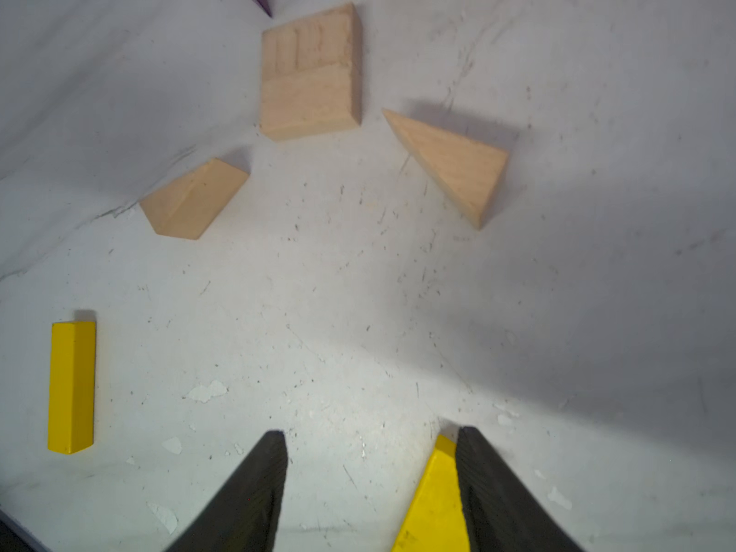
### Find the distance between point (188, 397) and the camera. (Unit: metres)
0.219 m.

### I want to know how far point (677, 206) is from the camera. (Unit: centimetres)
12.9 cm.

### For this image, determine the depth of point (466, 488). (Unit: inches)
3.5 in.

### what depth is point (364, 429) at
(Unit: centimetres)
17.2 cm.

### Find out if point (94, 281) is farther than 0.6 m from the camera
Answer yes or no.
No.

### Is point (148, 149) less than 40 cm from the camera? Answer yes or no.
Yes.

